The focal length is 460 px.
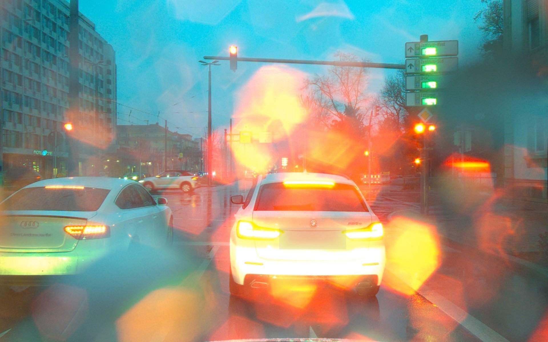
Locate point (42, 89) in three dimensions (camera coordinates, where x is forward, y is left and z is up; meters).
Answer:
(78.02, 39.94, 12.67)

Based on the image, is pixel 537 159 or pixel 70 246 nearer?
pixel 70 246

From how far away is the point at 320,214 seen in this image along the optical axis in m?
4.89

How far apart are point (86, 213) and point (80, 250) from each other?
43 centimetres

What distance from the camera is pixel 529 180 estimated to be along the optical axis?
17.1m

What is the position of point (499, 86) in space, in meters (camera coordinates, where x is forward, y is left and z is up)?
(15.65, -7.50, 2.65)

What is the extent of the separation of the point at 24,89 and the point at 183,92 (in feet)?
127

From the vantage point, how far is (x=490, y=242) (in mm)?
9511

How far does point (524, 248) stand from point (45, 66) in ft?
280

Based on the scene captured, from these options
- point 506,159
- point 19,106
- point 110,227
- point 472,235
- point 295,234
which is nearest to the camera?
point 295,234

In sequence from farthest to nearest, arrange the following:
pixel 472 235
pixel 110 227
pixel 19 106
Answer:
pixel 19 106 > pixel 472 235 > pixel 110 227

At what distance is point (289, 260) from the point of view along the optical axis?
4.81 m

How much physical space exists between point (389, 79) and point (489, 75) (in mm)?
3296

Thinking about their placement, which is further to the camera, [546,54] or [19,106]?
[19,106]

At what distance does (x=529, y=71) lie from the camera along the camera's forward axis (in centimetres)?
1687

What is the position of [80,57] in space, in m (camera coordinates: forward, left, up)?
(18.24, 7.84, 4.20)

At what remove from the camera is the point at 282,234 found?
4.86 m

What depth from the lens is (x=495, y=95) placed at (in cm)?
1573

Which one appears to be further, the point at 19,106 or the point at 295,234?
the point at 19,106

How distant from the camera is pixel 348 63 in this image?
55.4 ft

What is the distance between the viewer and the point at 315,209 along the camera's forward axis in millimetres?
4885

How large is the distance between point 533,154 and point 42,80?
79678 mm

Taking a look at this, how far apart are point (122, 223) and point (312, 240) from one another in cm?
234
